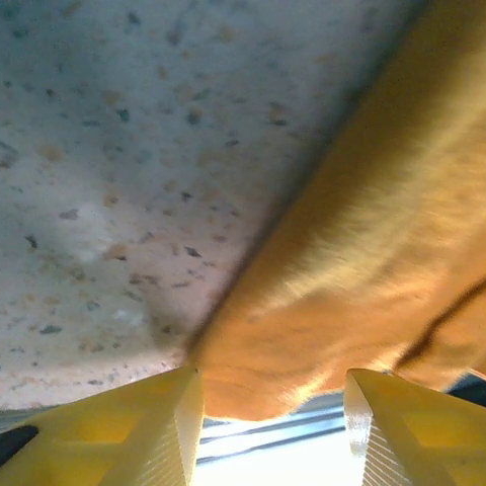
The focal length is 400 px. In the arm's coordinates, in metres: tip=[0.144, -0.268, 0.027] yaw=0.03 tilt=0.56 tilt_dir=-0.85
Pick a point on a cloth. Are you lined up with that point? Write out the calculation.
Cloth: pixel (428, 260)
Going straight down, the gripper lands at: (260, 354)
Offset right in the image ~ 0.045 m
Offset up in the image ~ 0.015 m
Image right, in the arm's axes = (cos(yaw), sin(yaw)) = (cos(0.03), sin(0.03)) = (1.000, 0.030)
Image up, in the arm's axes = (-sin(yaw), cos(yaw)) = (-0.030, 1.000)
Move = offset right * image right + offset up * image up = 0.045 * (1.000, 0.030) + 0.015 * (-0.030, 1.000) = (0.045, 0.016) m
New position = tip + move = (0.144, -0.268) + (0.045, 0.016) = (0.189, -0.252) m
Distance to move = sqrt(0.045**2 + 0.016**2) = 0.048 m
Lined up (within 0.02 m)? 0.048 >= 0.02, so no
